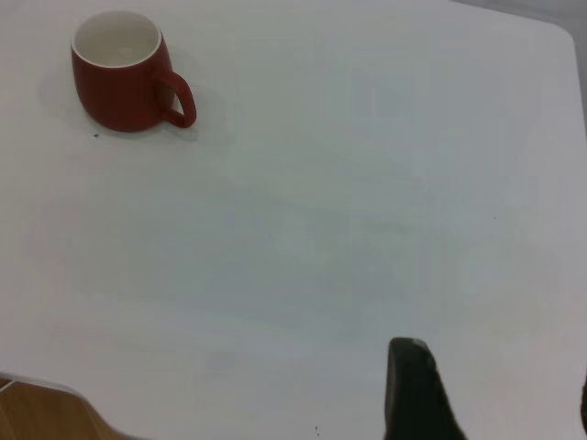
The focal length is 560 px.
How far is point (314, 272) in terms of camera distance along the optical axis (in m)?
0.520

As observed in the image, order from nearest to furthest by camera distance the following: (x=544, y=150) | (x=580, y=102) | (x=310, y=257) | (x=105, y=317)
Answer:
(x=105, y=317), (x=310, y=257), (x=544, y=150), (x=580, y=102)

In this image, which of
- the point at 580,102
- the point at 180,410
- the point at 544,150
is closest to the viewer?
the point at 180,410

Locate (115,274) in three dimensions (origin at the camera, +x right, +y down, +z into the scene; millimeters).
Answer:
(-155, 45, 502)

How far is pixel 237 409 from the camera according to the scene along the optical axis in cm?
45.2

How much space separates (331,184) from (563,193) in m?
0.246

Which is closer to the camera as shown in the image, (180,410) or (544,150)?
(180,410)

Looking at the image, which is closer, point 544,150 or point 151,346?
point 151,346

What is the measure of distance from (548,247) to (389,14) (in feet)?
1.162

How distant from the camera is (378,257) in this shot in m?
0.534

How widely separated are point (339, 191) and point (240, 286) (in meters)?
0.146

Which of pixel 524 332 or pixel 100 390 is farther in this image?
pixel 524 332

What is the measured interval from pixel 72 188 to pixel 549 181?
0.490 metres

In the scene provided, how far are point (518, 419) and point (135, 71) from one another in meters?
0.452

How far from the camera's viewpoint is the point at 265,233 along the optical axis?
537mm

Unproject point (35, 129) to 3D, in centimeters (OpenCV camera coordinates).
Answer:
(-25.8, -9.7, 57.4)

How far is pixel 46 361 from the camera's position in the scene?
459 mm

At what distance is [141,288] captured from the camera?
0.497 m

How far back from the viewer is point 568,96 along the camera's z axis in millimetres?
665

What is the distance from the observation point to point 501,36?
0.710 m

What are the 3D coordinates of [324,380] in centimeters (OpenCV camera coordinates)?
(3.0, 13.1, 47.0)

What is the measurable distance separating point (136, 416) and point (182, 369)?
0.161 ft

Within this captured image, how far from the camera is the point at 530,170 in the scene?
604 mm
